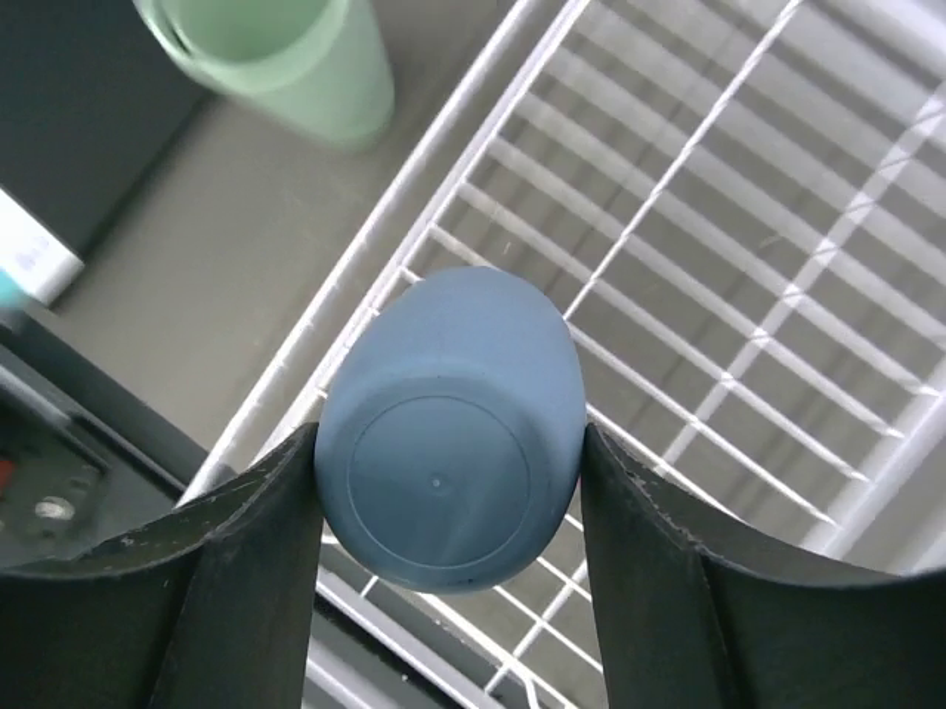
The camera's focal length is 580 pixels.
<question>Which of the blue cup at (x=451, y=429) or the mint-green tapered plastic cup at (x=303, y=59) leaves more empty space between itself and the bottom of the image?
A) the blue cup
B) the mint-green tapered plastic cup</question>
<answer>B</answer>
<question>Would the centre of the photo get closer to the mint-green tapered plastic cup at (x=303, y=59) if the mint-green tapered plastic cup at (x=303, y=59) were nudged slightly rightward?
A) yes
B) no</question>
<answer>A</answer>
<question>Someone says the blue cup at (x=451, y=429) is farther from the camera than the mint-green tapered plastic cup at (x=303, y=59). Are they right?
A) yes
B) no</question>
<answer>B</answer>
<question>If a hand at the photo's centre reaches for the mint-green tapered plastic cup at (x=303, y=59), does it go left or right?
A) right
B) left</question>
<answer>B</answer>
